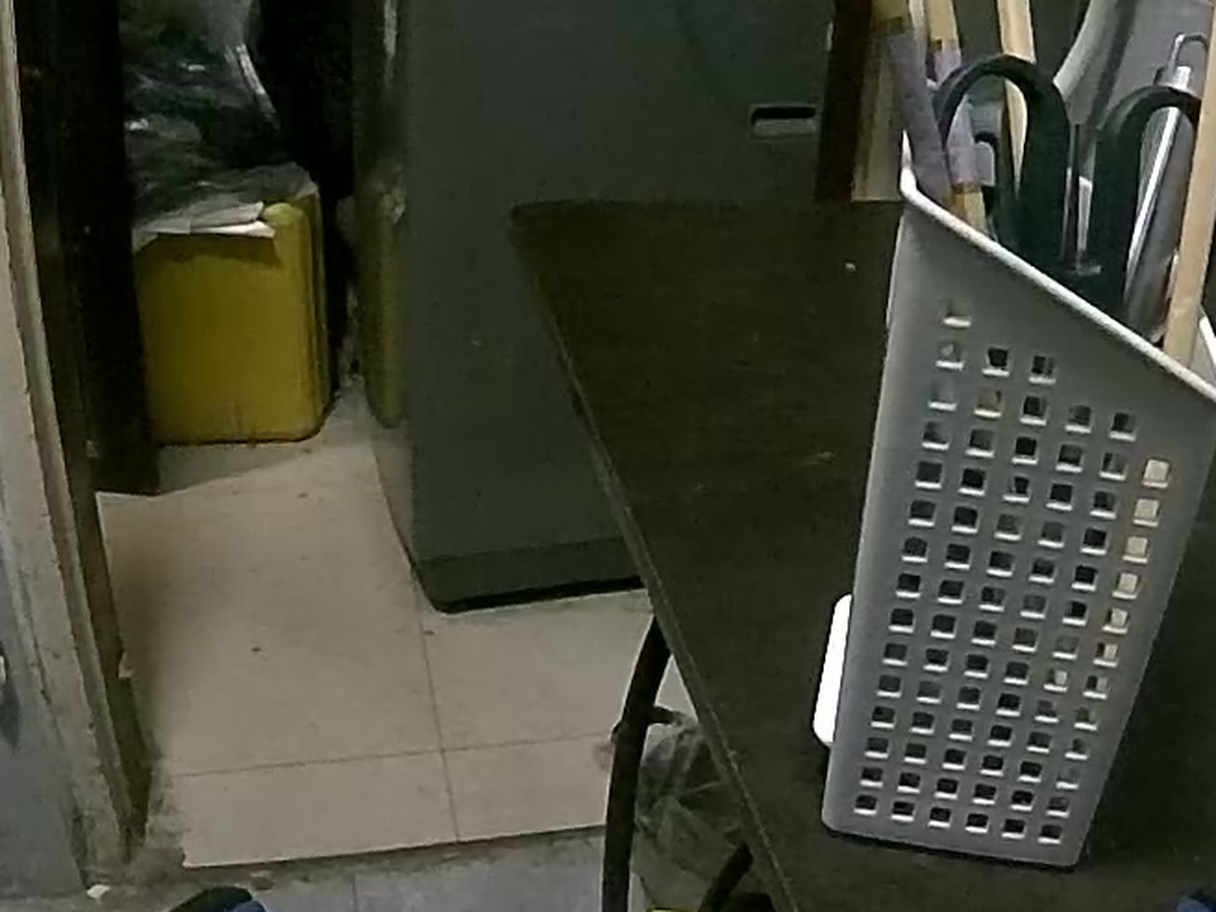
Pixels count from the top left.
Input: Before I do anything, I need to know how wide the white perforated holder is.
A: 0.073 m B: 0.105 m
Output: A
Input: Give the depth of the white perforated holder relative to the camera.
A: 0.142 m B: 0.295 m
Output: B
